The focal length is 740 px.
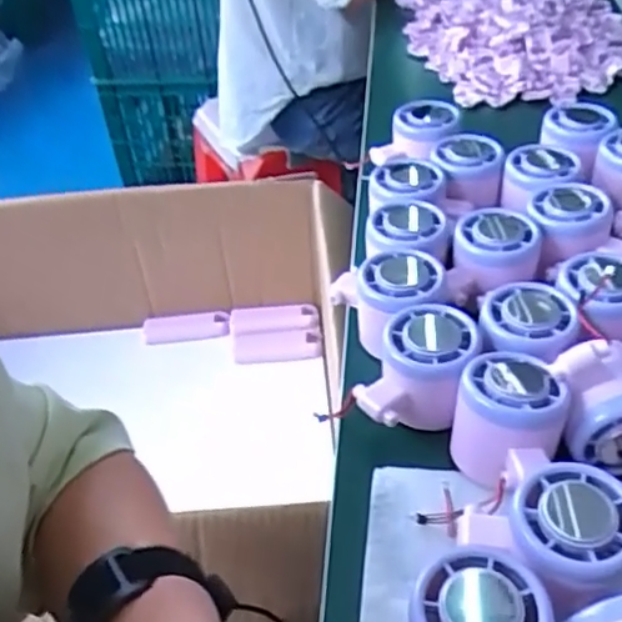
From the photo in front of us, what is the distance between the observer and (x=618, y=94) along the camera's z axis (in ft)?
2.490

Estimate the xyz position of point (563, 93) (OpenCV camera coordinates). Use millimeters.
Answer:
(246, -212, 731)

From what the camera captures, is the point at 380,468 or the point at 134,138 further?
the point at 134,138

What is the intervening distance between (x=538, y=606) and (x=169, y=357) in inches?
26.41

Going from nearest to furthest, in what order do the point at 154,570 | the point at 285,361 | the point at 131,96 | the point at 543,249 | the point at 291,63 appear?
the point at 154,570 → the point at 543,249 → the point at 285,361 → the point at 291,63 → the point at 131,96

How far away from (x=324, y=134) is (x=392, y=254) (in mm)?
776

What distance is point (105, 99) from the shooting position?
6.218 feet

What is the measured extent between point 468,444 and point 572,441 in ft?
0.173

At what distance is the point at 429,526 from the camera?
37.7 centimetres

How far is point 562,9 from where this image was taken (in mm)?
832

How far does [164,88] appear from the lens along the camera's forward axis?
5.753 ft

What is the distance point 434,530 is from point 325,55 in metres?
0.875

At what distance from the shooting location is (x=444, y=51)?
792mm

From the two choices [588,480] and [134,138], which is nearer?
[588,480]

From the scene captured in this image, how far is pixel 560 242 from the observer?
486 millimetres

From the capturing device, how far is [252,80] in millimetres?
1156

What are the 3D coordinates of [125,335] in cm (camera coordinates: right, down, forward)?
(-22.9, 3.0, 91.4)

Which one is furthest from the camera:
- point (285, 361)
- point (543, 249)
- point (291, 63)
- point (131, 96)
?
point (131, 96)

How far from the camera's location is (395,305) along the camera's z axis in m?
0.449

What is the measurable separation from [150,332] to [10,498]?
63.0 cm

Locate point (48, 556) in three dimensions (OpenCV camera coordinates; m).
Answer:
(-0.124, 0.116, 0.347)

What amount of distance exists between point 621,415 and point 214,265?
0.631 metres

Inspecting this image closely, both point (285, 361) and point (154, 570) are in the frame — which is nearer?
point (154, 570)
